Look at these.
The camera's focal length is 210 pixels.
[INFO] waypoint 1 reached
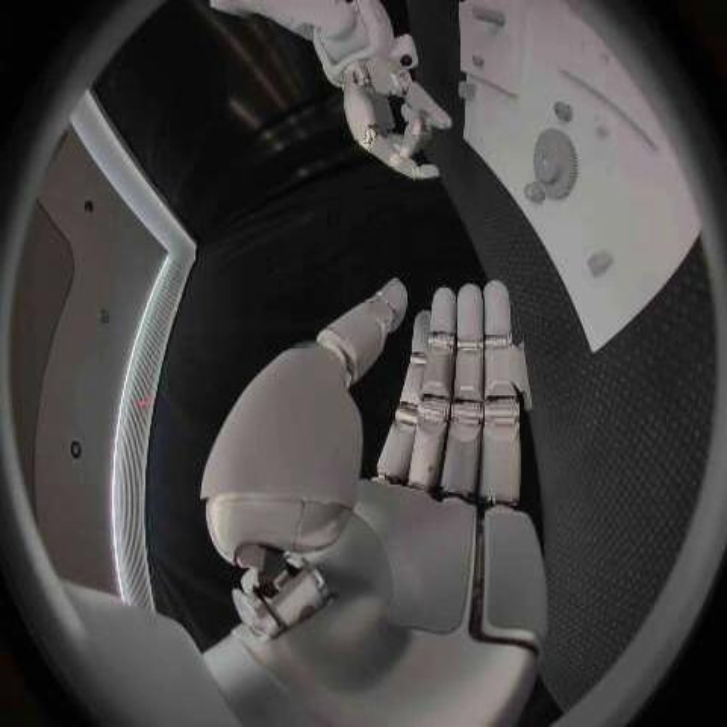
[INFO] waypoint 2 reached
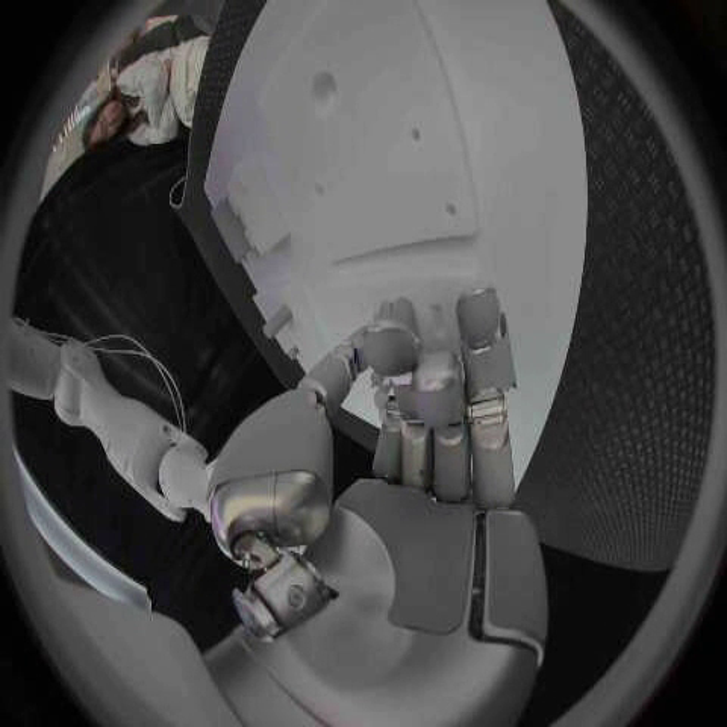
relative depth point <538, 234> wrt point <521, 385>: -4.8 cm
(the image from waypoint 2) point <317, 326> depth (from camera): 22.5 cm
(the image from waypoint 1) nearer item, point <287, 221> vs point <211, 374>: point <211, 374>
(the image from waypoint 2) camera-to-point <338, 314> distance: 18.7 cm
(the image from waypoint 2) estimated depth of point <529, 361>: 9.9 cm
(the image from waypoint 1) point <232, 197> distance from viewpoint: 105.3 cm
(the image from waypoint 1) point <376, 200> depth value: 102.1 cm
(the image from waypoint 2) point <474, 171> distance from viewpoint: 6.6 cm
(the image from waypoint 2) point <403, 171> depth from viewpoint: 7.8 cm
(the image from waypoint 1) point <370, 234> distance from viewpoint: 92.8 cm
